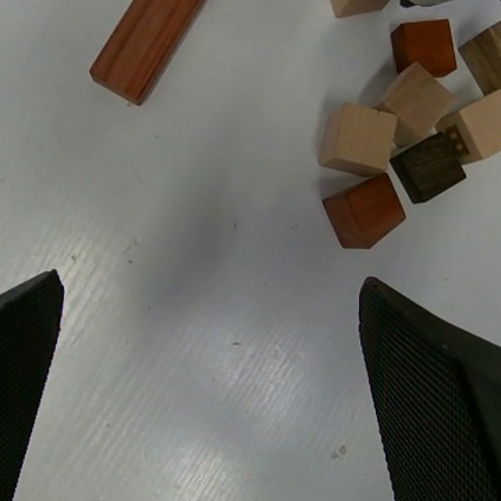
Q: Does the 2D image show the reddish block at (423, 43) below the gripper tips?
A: No
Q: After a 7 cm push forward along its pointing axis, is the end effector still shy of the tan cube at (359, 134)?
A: Yes
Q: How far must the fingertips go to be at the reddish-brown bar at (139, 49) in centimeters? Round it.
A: About 18 cm
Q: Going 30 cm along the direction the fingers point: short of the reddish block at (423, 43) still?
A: No
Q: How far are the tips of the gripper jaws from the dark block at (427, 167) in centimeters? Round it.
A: About 19 cm
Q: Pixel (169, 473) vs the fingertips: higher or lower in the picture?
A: Lower
